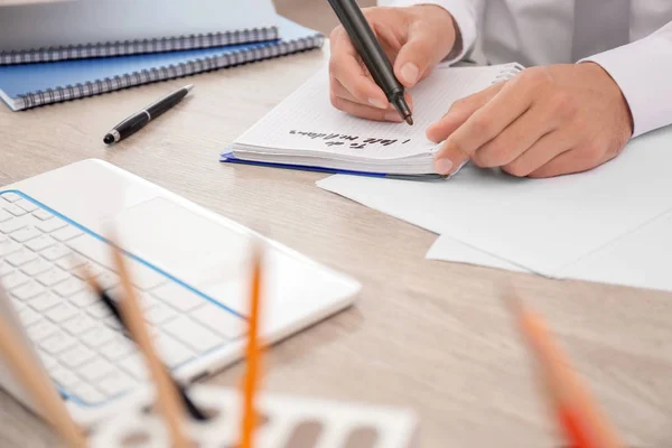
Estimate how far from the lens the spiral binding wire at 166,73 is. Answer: approx. 1057 mm
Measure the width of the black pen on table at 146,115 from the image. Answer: approx. 11 mm
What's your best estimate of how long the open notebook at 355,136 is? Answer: approx. 221 mm
